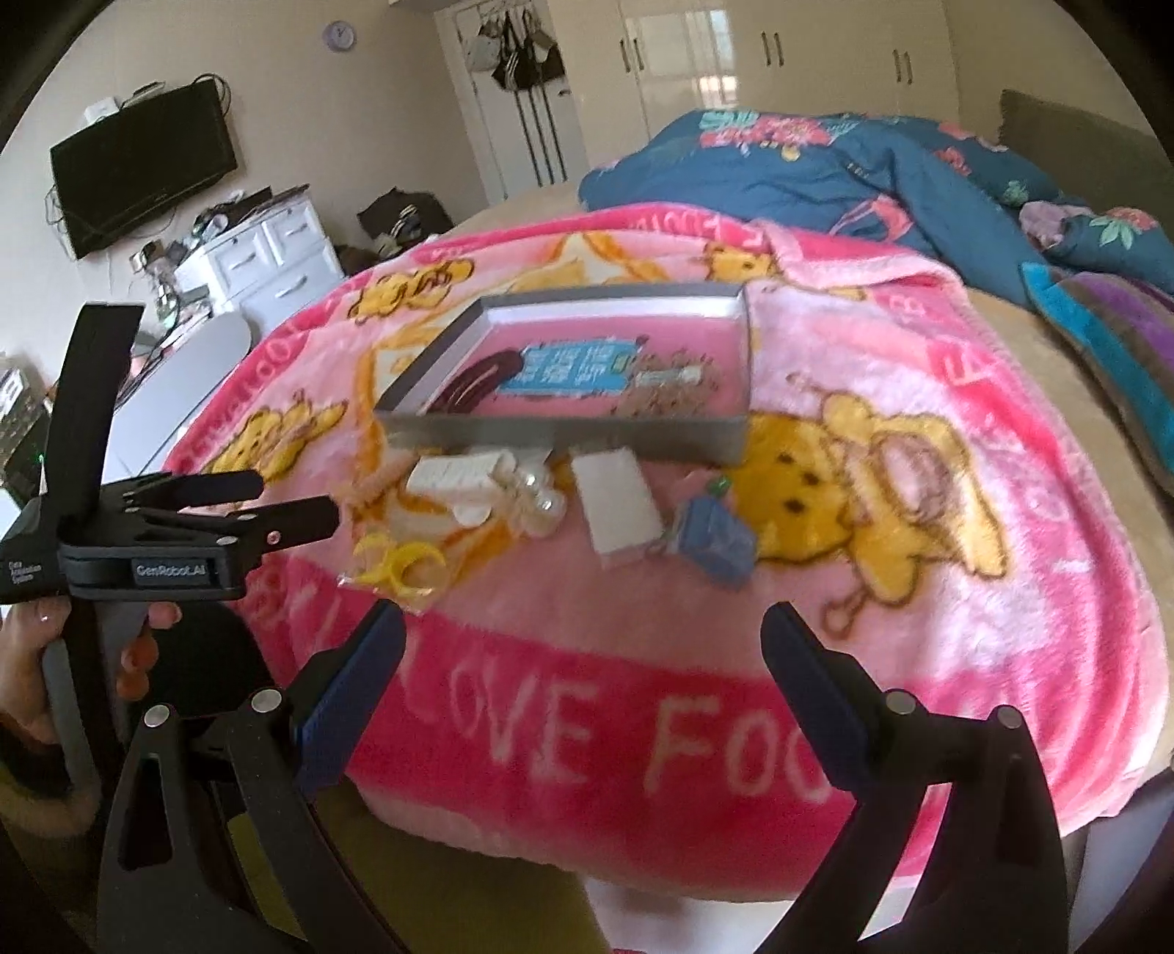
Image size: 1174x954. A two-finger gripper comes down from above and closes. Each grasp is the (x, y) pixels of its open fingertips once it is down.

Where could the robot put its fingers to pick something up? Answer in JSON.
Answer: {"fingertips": [[645, 537], [782, 576]]}

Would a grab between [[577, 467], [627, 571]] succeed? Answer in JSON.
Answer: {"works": true}

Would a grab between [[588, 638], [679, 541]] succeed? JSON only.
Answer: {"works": false, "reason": "slips"}

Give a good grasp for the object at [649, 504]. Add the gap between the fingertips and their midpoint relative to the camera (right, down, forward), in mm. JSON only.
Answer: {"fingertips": [[577, 524], [664, 504]], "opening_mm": 53, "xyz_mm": [22, 19, 265]}

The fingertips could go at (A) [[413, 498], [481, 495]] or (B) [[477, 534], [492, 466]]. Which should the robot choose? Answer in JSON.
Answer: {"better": "B", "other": "finger_hits_object"}

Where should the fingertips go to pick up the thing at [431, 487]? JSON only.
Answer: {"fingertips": [[446, 534], [543, 460]]}

